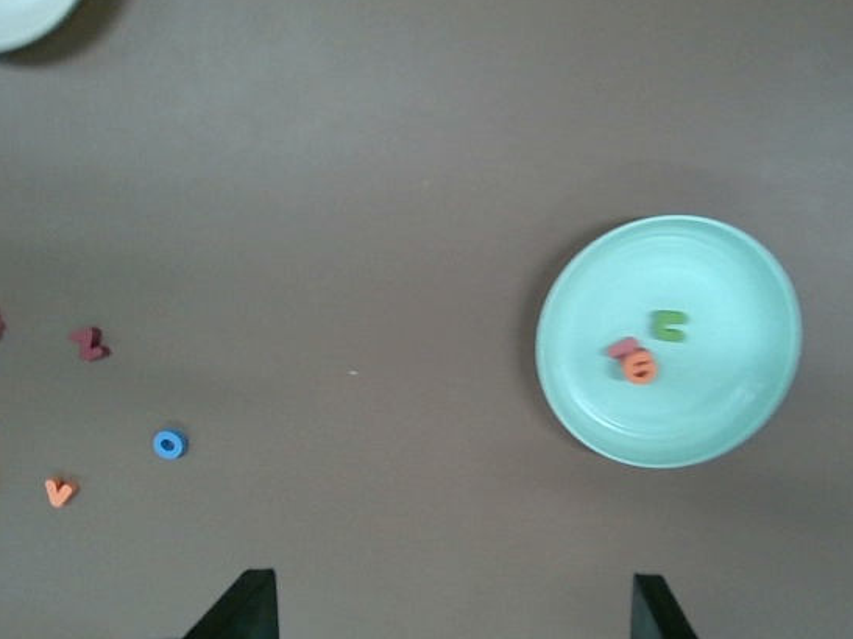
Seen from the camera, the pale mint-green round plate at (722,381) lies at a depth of 486 mm.
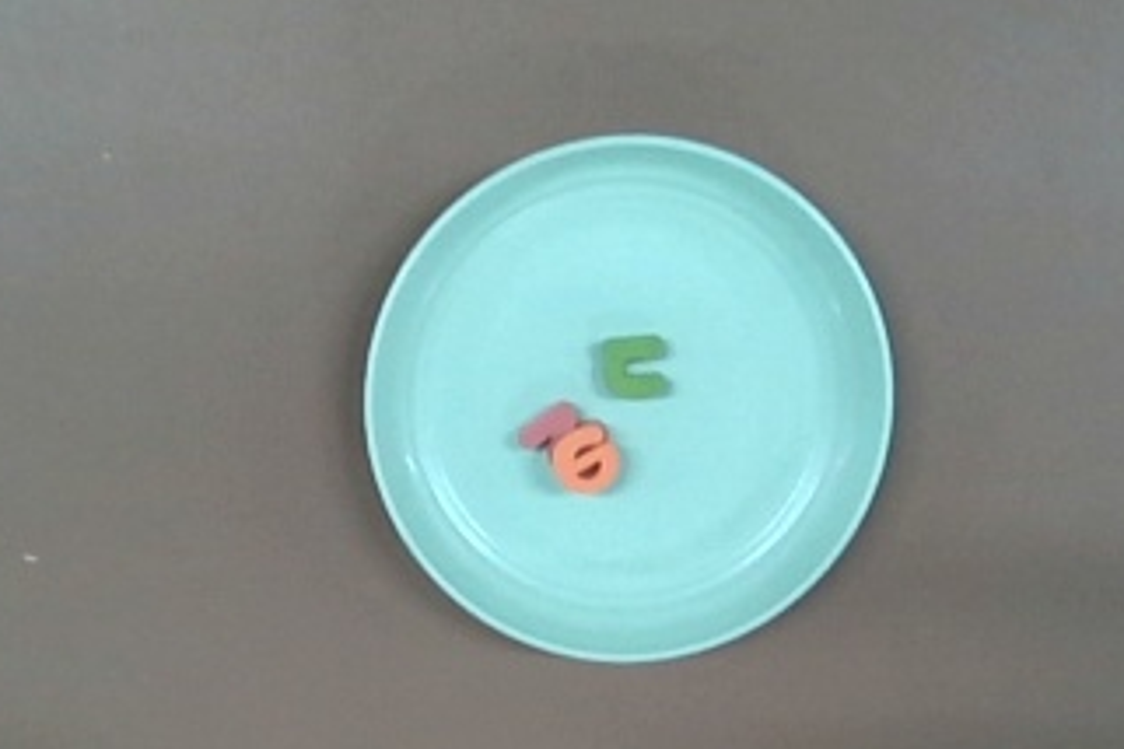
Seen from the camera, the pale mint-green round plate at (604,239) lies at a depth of 514 mm.
